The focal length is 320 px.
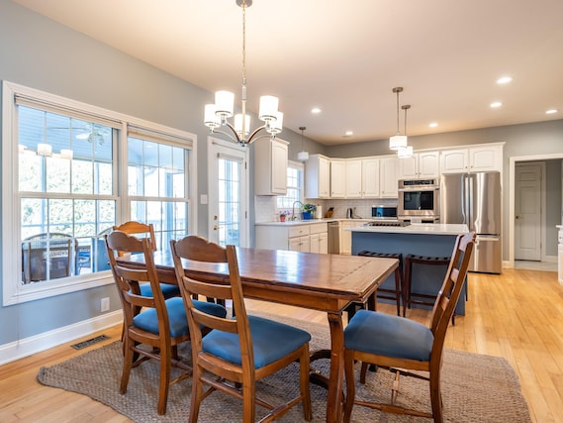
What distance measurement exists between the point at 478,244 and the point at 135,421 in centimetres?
569

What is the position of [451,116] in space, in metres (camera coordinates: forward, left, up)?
(5.34, -2.77, 1.55)

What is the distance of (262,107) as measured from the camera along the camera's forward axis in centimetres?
229

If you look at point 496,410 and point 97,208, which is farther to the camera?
point 97,208

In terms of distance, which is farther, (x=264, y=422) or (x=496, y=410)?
(x=496, y=410)

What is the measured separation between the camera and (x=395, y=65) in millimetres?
3447

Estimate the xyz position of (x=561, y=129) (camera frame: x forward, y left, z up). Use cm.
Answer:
(565, -477, 140)

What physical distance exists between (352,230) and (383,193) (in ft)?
10.8

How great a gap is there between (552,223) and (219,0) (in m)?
7.67

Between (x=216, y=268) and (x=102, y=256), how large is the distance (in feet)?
6.03

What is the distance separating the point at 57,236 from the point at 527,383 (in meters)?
3.63

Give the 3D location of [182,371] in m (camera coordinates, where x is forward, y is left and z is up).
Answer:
(2.18, 0.68, -1.10)

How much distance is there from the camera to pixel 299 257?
2247 mm

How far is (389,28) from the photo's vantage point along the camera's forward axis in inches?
108

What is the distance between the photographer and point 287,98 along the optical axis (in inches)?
173

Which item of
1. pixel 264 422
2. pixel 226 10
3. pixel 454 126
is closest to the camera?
pixel 264 422

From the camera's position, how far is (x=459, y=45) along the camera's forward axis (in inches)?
120

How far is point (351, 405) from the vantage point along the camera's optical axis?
157 cm

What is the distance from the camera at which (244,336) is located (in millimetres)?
1349

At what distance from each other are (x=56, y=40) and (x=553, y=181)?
861 cm

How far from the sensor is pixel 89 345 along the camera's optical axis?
2580 millimetres

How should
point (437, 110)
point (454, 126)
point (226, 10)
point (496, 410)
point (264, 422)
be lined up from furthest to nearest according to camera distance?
1. point (454, 126)
2. point (437, 110)
3. point (226, 10)
4. point (496, 410)
5. point (264, 422)
